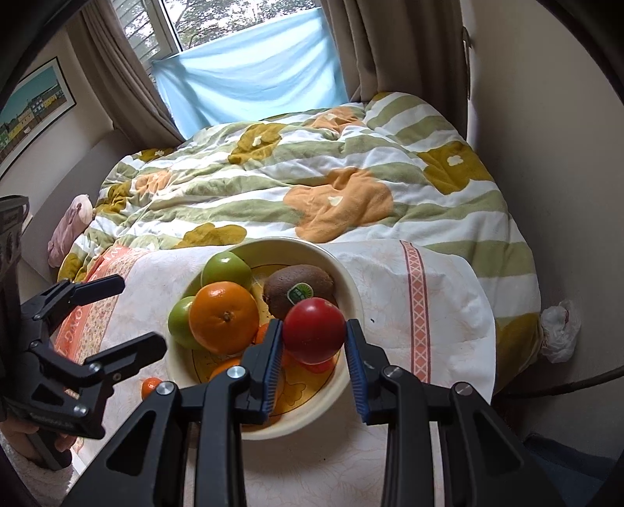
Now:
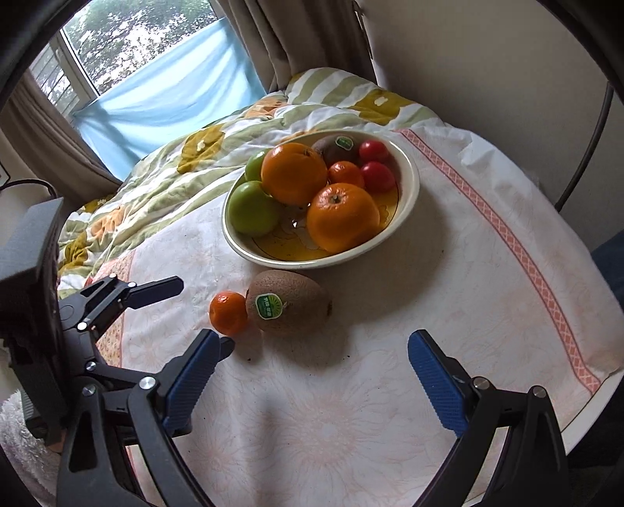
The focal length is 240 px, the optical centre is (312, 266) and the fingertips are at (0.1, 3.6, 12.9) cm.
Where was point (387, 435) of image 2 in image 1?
out of view
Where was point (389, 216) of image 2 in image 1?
[299, 401]
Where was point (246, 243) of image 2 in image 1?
[183, 354]
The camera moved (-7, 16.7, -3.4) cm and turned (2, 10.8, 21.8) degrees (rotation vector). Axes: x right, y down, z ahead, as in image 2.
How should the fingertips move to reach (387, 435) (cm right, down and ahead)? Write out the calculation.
In image 1: out of view, so can't triangulate
Depth ≈ 12.6 cm
Right of the camera ≈ 5.1 cm
Down from the camera ≈ 11.4 cm
From the fingertips = (right, down, depth) - fingertips = (5.1, 11.4, 12.6) - (0.1, 3.6, 12.9) = (5.0, 7.8, -0.3) cm
Between the fingers? no
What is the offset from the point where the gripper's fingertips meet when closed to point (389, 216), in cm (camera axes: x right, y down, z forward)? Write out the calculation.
In image 1: (299, 401)
Lens distortion: too large to triangulate
Depth ≈ 20.7 cm
Right of the camera ≈ 7.0 cm
Down from the camera ≈ -4.5 cm
From the fingertips = (right, down, depth) - fingertips = (7.0, -4.5, 20.7) - (0.1, 3.6, 12.9) = (6.9, -8.1, 7.8) cm
Between the fingers? no
